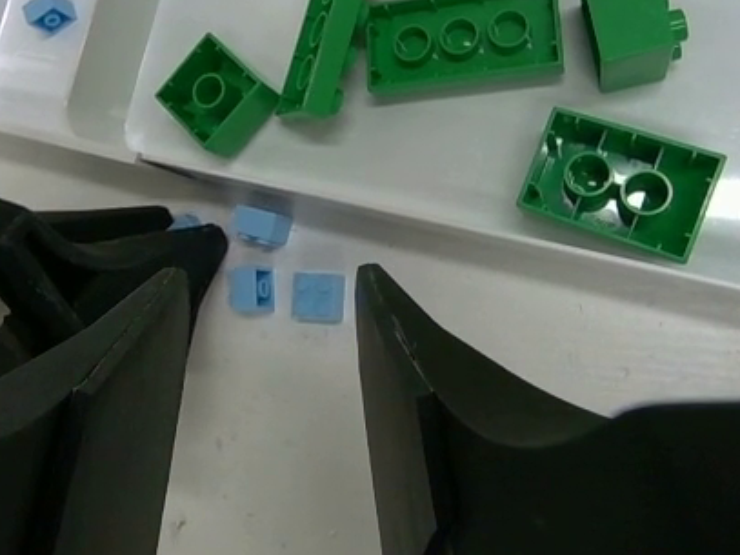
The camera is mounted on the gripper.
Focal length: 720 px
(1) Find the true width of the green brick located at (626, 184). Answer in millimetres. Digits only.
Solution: 31
